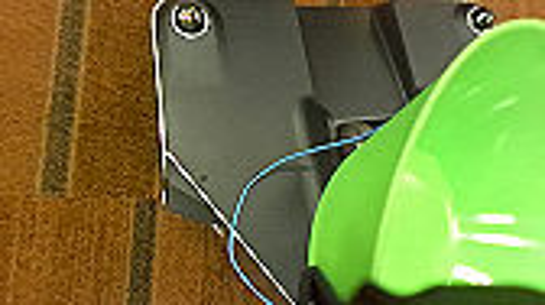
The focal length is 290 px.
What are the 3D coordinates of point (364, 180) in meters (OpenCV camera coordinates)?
(0.043, 0.013, 0.136)

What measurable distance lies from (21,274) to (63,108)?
0.359 meters

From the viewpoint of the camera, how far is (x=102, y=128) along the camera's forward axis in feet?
2.187

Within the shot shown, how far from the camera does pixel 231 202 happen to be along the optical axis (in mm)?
389

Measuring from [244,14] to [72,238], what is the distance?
58.8 cm

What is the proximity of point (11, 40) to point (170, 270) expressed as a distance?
2.034ft

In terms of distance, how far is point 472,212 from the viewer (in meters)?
0.178

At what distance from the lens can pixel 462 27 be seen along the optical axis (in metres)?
0.562

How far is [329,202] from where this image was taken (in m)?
0.160

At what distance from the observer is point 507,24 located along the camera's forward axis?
13.1 centimetres

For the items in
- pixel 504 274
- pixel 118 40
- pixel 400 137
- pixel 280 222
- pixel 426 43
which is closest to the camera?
pixel 400 137

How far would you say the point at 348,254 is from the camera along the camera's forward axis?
5.04 inches

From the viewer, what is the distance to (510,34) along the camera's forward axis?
0.134 metres

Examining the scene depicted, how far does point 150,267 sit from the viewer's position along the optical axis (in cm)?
67.1

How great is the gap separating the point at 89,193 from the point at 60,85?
248 millimetres

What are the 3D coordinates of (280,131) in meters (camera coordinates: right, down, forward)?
(0.012, -0.031, 0.426)

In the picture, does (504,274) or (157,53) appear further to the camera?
(157,53)

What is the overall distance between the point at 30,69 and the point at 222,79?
1.679 feet

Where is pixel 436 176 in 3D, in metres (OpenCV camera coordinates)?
(0.100, 0.015, 0.179)

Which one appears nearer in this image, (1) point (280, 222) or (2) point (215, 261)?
(1) point (280, 222)

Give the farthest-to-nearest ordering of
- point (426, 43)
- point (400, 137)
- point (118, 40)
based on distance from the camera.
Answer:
point (118, 40) > point (426, 43) > point (400, 137)

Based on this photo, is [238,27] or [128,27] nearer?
[238,27]

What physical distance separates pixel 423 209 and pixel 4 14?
890 mm
